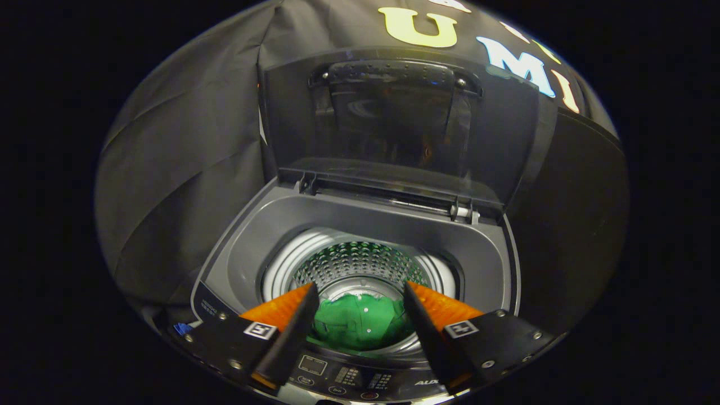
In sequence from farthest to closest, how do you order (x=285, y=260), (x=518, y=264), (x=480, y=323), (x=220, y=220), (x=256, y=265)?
1. (x=220, y=220)
2. (x=285, y=260)
3. (x=256, y=265)
4. (x=518, y=264)
5. (x=480, y=323)

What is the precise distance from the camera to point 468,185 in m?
0.27

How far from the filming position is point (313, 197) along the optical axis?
280 mm

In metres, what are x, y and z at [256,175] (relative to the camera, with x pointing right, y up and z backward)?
(-0.409, 0.148, -0.596)

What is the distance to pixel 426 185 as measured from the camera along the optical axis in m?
0.29

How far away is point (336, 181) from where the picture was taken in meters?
0.30

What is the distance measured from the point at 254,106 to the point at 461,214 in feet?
2.39

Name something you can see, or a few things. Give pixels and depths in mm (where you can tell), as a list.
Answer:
- dark block mount (225, 337)
- perforated steel drum (360, 261)
- square black-and-white marker (260, 329): 60 mm
- raised lid (394, 120)

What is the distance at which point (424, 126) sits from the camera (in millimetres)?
229

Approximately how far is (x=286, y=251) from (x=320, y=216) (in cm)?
9.1

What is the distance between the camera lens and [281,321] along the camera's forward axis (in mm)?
81

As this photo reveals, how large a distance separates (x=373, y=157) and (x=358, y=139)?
0.140ft

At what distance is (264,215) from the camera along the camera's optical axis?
264mm

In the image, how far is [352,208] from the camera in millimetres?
261

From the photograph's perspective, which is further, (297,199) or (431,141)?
(297,199)

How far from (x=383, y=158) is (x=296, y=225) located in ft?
0.65

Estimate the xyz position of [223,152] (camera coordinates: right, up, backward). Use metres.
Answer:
(-0.472, 0.219, -0.447)

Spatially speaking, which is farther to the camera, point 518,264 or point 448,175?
point 448,175
